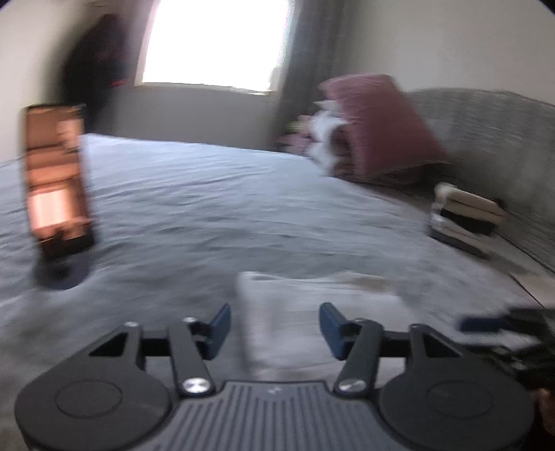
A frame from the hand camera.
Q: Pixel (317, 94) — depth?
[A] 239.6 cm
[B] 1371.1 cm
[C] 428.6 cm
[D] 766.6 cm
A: A
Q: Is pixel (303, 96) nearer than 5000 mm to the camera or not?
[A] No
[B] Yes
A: B
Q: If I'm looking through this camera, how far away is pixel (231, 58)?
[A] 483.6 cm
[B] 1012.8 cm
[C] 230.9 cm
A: C
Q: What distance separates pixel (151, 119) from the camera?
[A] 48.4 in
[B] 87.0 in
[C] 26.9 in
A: B
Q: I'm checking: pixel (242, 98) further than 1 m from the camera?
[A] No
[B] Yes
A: B
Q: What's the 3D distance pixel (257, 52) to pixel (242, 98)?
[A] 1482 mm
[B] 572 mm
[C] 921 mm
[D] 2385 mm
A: B
